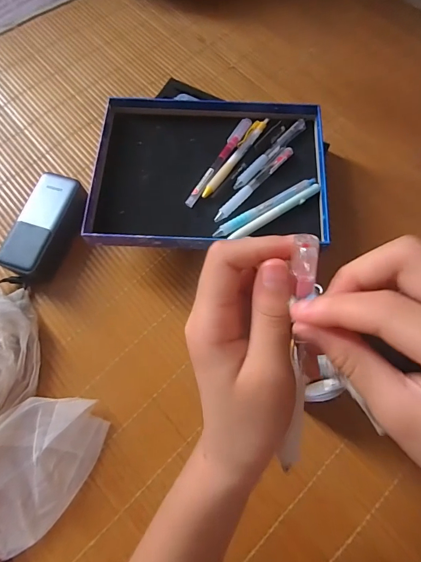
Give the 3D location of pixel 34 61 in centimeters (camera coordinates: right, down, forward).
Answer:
(-28.1, -35.4, 56.0)

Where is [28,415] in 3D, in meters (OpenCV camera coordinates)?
(-0.190, 0.136, 0.413)

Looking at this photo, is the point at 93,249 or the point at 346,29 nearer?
the point at 93,249

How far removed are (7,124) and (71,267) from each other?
0.846 feet

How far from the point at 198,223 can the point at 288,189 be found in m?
0.115

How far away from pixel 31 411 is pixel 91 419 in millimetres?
62

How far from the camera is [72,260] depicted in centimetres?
47.6

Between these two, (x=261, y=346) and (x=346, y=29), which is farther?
(x=346, y=29)

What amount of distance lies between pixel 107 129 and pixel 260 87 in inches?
10.36

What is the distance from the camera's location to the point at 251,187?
1.380 feet

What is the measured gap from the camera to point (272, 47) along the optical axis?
0.567 meters

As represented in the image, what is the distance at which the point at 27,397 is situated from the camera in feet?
1.409

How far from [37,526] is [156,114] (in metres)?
0.468

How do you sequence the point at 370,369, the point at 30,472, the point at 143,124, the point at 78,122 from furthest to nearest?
the point at 78,122, the point at 143,124, the point at 30,472, the point at 370,369

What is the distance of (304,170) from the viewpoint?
1.415 feet

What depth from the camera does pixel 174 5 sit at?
0.605m

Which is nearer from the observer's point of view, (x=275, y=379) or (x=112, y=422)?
(x=275, y=379)

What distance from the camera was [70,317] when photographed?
0.466m

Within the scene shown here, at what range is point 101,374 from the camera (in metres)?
0.449

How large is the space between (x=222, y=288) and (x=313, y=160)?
13.73 inches

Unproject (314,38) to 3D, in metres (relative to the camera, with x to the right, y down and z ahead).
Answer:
(0.176, -0.412, 0.564)

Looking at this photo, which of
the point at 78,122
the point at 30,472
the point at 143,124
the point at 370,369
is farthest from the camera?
the point at 78,122

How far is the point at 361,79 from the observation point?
1.764ft
